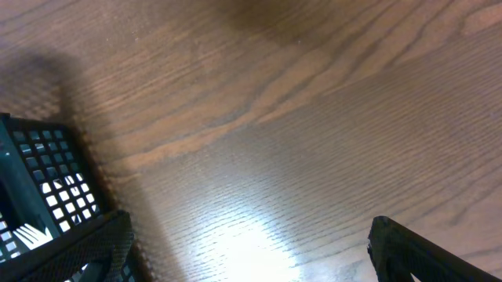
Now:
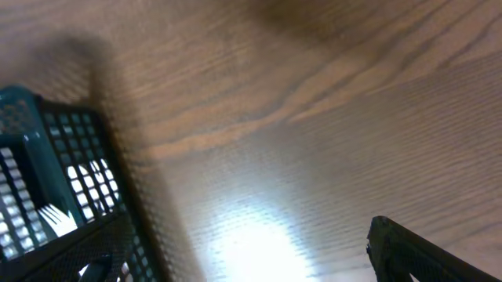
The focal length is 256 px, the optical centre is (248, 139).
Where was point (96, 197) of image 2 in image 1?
[72, 210]
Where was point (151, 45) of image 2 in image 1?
[120, 59]
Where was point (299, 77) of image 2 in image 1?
[262, 82]
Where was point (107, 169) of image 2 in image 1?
[82, 182]
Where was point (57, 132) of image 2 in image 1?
[28, 149]
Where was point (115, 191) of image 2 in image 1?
[92, 203]
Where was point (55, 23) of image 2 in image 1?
[19, 41]
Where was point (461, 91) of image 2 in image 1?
[406, 86]
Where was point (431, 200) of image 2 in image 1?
[389, 187]
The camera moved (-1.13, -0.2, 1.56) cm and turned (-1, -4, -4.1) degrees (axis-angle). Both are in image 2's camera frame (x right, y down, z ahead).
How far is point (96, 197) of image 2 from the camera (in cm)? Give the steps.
In image 1: (72, 210)
Lens distortion: small
Without the rotation = (72, 210) rotated by (1, 4, 4.1) degrees = (94, 191)
Parallax in y = 191 - 197 = -6 px, too small to triangulate
Estimated depth ~ 23.0 cm
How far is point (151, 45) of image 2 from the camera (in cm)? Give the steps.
In image 1: (120, 59)
Lens distortion: small
Without the rotation = (120, 59) rotated by (1, 4, 4.1) degrees = (147, 49)
Parallax in x = 147 - 151 = -4 px, too small to triangulate
Estimated depth ~ 26.2 cm
